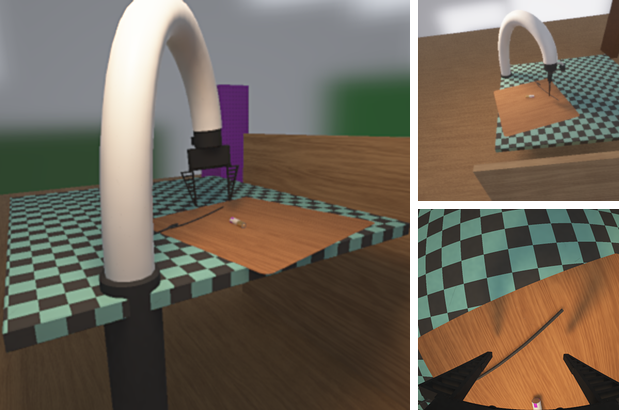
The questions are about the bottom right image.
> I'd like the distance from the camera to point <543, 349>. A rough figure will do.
About 0.18 meters.
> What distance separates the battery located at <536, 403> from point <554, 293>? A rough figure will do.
About 0.17 meters.
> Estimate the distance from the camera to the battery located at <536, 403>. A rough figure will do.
About 0.17 meters.
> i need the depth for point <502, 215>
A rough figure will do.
About 0.17 meters.
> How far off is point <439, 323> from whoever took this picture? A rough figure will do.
About 0.18 meters.
